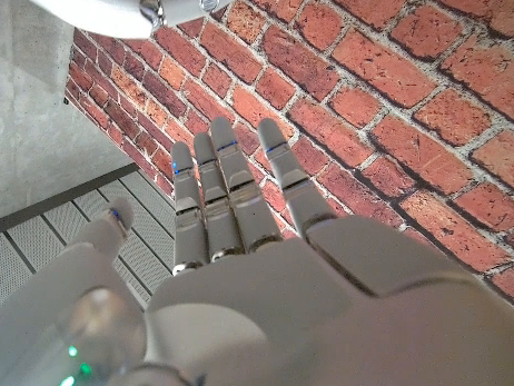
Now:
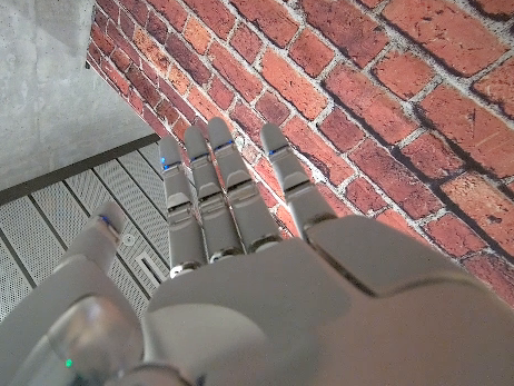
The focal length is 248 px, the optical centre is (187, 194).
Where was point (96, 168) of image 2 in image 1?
[76, 200]
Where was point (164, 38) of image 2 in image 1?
[141, 75]
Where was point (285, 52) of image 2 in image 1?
[252, 88]
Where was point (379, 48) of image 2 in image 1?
[333, 84]
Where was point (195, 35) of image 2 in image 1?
[170, 72]
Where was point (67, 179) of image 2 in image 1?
[45, 213]
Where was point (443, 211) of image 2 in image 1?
[404, 226]
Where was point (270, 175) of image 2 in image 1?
hidden
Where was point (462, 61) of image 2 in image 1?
[402, 95]
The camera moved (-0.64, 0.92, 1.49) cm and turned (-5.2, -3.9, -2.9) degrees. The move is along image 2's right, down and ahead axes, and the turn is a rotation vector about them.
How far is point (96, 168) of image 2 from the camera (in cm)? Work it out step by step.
Same point in image 1: (76, 200)
Lens distortion: small
Corrected for the turn = (76, 200) rotated by (5.2, 3.9, 2.9) degrees = (96, 173)
Shift in y = 173 - 168 = 5 px, too small to triangulate
Depth: about 164.8 cm
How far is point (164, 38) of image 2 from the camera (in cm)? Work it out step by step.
Same point in image 1: (141, 75)
Lens distortion: small, but non-square pixels can throw off triangulation
Depth: about 76.8 cm
